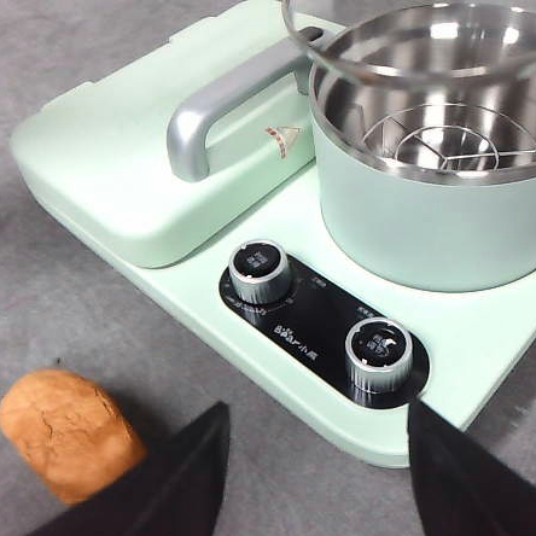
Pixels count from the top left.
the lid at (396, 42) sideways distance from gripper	5 centimetres right.
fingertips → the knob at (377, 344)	15 centimetres.
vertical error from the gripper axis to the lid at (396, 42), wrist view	9 centimetres up.
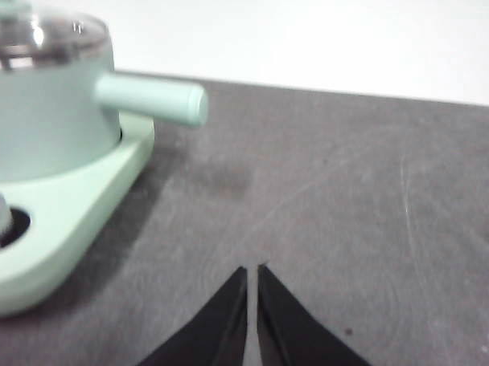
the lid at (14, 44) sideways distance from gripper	15 centimetres left.
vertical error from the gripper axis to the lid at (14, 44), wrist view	8 centimetres up.
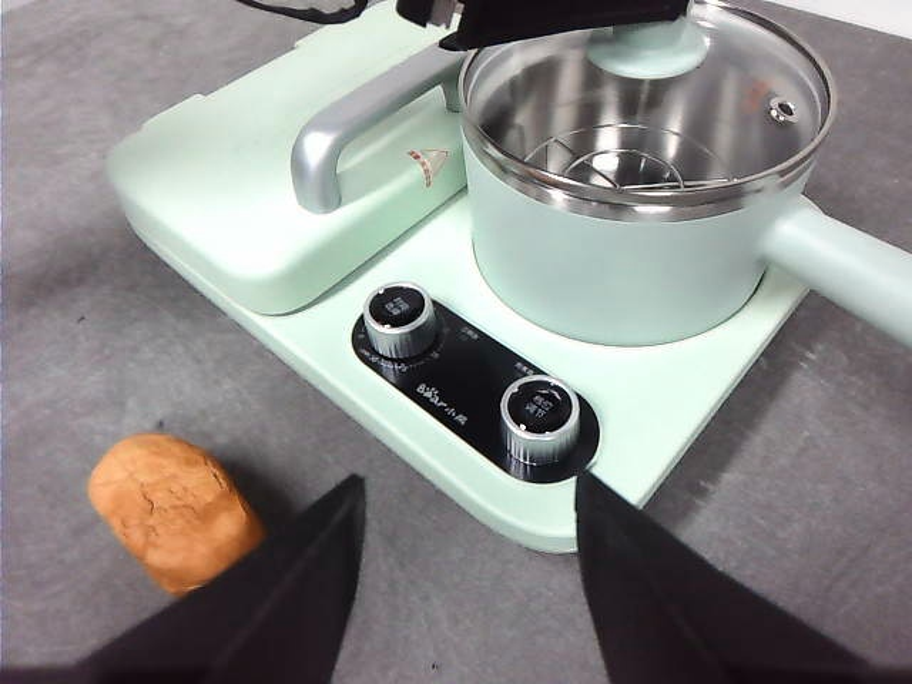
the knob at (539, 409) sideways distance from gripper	3 centimetres right.
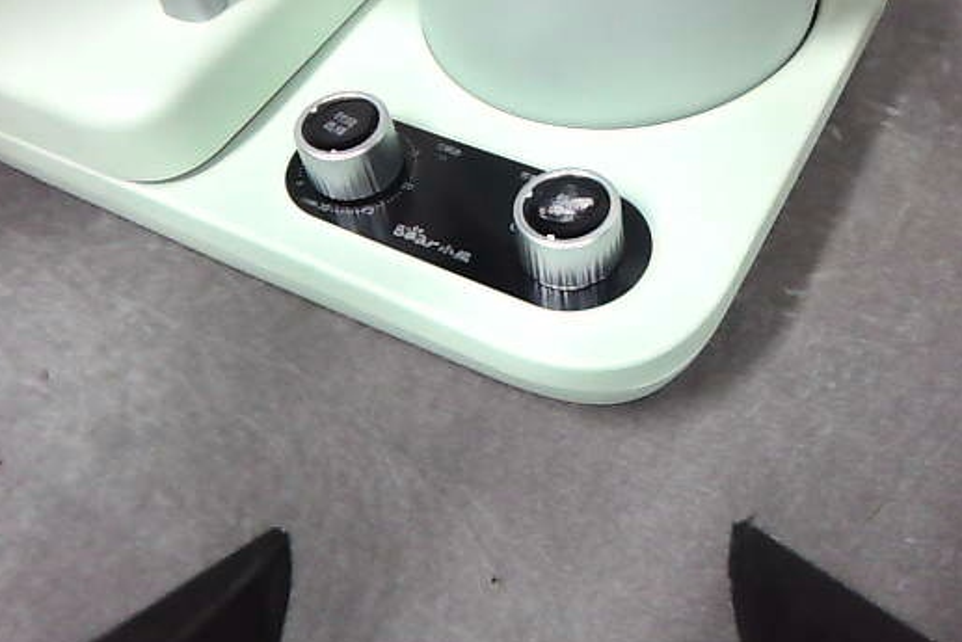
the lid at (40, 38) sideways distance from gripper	17 centimetres left.
